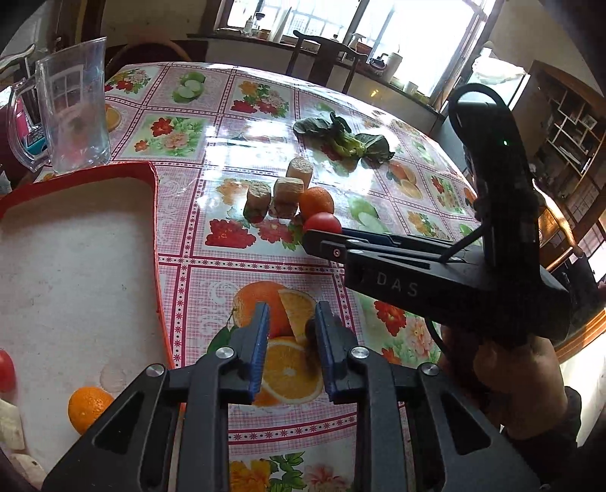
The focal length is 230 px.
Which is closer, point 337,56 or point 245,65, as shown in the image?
point 337,56

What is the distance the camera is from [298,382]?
0.440ft

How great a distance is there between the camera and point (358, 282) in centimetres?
10.0

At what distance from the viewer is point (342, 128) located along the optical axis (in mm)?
330

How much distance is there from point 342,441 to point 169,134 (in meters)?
0.362

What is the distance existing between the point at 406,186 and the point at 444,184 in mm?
142

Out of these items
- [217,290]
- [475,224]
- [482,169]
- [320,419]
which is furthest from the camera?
[475,224]

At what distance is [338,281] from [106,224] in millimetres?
204

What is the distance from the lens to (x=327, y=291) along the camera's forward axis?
0.603 ft

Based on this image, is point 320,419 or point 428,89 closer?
point 320,419

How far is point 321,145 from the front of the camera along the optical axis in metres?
0.328

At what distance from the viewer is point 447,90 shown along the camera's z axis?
1.190 metres

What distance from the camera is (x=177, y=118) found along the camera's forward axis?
263 mm

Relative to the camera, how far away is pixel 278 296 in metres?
0.169

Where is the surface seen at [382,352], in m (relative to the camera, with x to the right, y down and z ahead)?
(0.073, 0.083, 0.163)

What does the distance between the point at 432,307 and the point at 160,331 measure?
14.8cm

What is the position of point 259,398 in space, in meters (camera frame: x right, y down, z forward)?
(-0.019, 0.092, 0.121)
